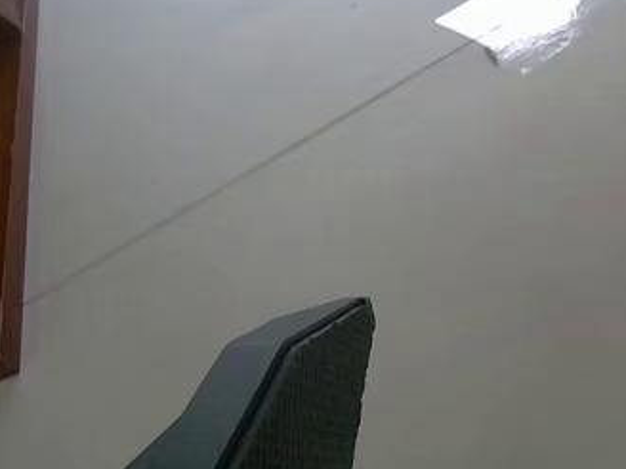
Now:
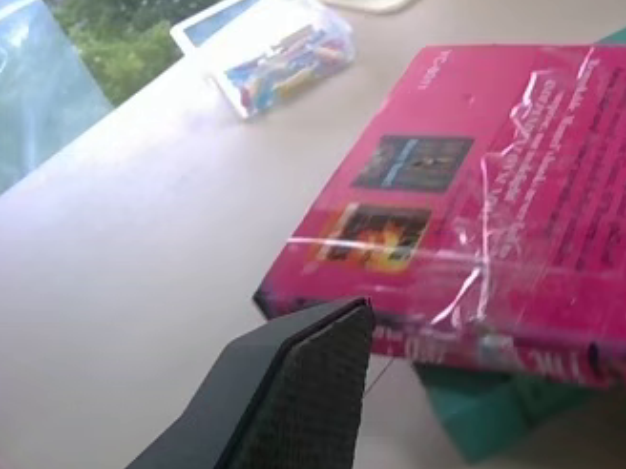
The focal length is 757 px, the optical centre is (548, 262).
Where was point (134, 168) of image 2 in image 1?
out of view
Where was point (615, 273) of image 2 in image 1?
moved
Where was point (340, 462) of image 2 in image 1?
on the gripper
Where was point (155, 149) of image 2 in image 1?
out of view
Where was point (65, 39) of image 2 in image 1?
out of view
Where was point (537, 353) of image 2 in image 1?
moved
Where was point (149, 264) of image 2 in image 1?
out of view
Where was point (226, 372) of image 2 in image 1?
on the gripper
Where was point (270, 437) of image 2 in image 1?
on the gripper
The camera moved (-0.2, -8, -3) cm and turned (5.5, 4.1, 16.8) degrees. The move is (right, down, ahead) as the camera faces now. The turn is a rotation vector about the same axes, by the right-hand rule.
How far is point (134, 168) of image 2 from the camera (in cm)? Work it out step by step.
Match in image 1: out of view, so can't triangulate
Estimated depth: about 47.1 cm
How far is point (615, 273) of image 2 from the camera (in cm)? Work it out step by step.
Match in image 1: it moved, so can't triangulate
Estimated depth: about 22.3 cm
